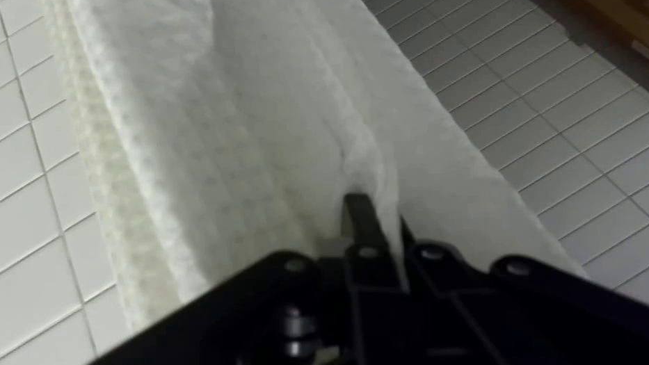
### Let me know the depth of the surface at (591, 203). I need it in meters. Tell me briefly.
Its depth is about 1.36 m.

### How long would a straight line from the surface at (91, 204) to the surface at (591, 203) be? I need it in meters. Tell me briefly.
Close to 1.27 m.

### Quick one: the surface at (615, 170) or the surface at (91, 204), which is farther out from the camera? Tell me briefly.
The surface at (615, 170), it's more distant.

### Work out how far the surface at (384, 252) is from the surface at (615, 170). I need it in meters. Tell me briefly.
The distance is about 1.45 m.

